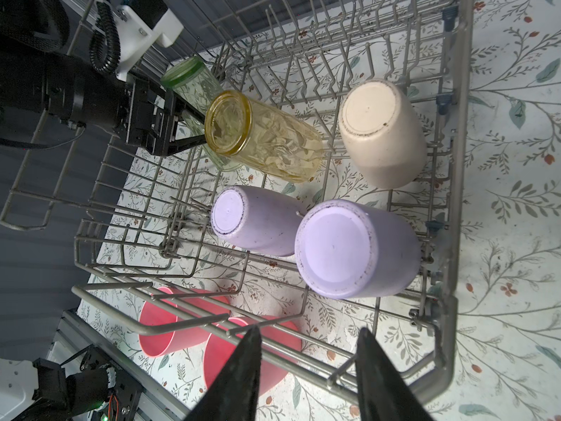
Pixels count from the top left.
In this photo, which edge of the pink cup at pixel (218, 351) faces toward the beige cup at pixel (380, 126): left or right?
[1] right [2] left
1
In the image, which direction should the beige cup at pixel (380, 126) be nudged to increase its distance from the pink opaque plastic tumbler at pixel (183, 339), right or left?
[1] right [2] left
1
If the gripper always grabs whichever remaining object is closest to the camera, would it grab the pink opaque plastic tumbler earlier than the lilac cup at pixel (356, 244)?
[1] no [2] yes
1
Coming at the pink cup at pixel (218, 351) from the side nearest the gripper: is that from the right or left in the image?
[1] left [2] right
2
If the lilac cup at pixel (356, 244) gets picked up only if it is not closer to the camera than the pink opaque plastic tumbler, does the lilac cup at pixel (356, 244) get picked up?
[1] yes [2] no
2
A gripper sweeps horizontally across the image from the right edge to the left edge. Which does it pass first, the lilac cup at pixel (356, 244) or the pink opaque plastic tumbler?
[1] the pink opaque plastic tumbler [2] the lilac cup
2
